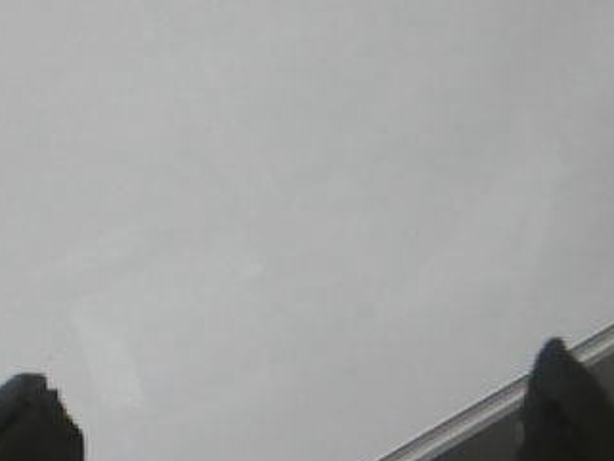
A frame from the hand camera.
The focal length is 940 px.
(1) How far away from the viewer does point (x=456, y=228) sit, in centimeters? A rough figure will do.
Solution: approximately 43 centimeters
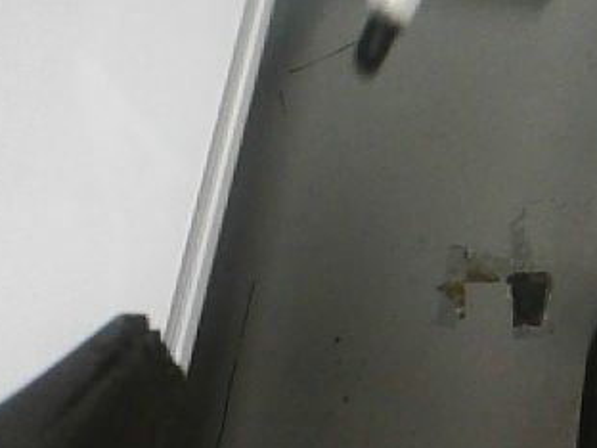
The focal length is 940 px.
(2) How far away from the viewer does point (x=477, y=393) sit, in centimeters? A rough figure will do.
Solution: approximately 106 centimeters
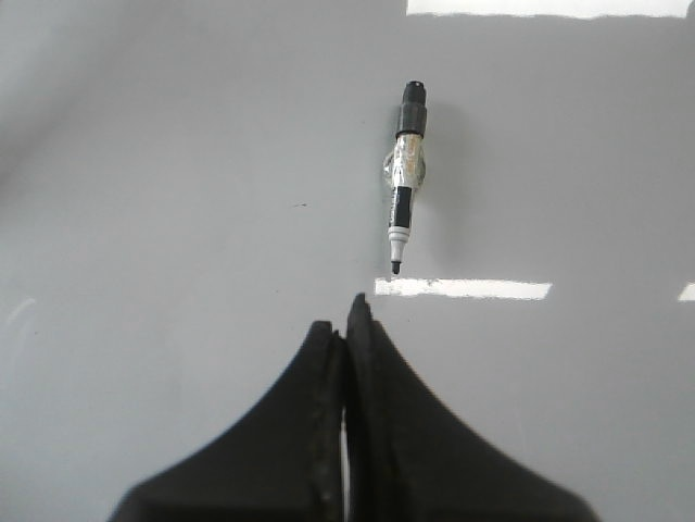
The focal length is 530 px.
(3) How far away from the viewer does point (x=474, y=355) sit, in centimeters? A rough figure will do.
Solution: approximately 36 centimeters
